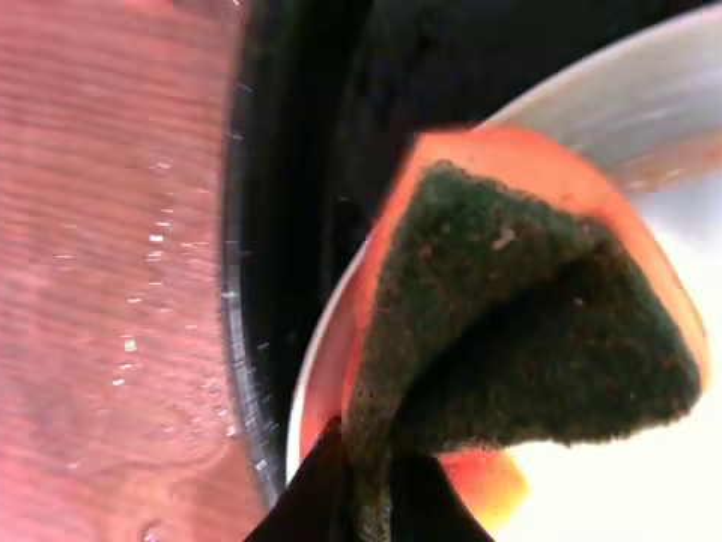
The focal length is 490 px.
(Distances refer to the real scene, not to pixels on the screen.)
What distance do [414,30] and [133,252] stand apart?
0.08 metres

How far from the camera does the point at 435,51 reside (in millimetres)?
96

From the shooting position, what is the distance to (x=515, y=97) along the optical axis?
97 mm

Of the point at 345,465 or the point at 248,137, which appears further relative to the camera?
the point at 248,137

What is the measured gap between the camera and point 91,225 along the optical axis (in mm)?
122

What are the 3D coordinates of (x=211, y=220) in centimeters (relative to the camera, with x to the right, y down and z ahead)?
(-3.5, -1.2, 11.7)

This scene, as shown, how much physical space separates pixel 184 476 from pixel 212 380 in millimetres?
34

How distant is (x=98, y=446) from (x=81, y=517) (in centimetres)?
3.0

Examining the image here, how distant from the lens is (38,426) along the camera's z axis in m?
0.14

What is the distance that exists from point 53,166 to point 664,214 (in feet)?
0.46

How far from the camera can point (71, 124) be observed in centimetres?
11.6

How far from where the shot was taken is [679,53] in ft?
0.29

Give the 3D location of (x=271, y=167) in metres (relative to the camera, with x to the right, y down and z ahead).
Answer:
(-0.020, -0.023, 0.107)

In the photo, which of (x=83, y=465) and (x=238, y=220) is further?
(x=83, y=465)

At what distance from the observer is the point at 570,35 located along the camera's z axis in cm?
9.2

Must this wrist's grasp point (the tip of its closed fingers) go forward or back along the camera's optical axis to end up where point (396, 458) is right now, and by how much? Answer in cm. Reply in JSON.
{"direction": "back", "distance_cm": 2.1}

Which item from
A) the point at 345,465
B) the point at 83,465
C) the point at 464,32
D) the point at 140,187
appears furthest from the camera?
the point at 83,465

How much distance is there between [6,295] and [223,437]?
0.07 m

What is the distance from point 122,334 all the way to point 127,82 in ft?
0.21

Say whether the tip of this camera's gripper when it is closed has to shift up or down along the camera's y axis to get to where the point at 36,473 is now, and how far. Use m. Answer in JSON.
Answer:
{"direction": "down", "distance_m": 0.028}

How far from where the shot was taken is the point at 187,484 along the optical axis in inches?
5.56

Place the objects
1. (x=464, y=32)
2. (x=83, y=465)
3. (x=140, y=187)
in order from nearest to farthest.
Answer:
(x=464, y=32) < (x=140, y=187) < (x=83, y=465)

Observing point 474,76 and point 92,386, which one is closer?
point 474,76

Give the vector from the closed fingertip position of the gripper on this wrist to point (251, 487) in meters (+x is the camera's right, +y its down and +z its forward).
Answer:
(-0.031, 0.027, 0.042)

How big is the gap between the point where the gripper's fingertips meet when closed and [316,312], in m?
0.03

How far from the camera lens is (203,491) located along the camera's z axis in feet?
0.46

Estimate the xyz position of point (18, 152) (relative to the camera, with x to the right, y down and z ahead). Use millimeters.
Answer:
(-84, -29, 120)
